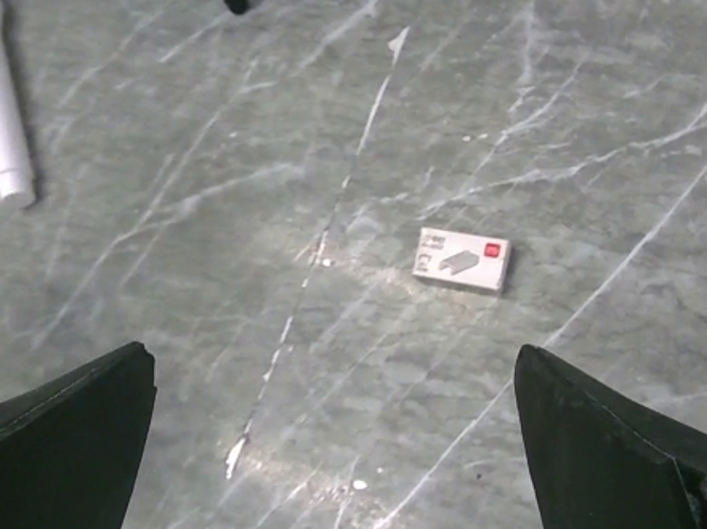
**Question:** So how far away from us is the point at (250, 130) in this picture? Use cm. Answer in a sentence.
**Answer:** It's 46.6 centimeters away.

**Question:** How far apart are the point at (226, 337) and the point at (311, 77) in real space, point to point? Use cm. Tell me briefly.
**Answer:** About 19.6 centimeters apart.

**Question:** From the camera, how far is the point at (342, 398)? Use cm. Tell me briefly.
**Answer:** About 39.6 centimeters from the camera.

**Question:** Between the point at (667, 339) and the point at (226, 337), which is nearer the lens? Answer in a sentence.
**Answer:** That's the point at (667, 339).

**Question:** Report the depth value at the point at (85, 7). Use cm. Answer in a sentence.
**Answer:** It's about 55.5 centimeters away.

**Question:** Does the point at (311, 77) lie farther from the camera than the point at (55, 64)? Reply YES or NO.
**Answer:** NO

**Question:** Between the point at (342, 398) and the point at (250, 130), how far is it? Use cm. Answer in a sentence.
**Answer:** They're about 20.7 centimeters apart.

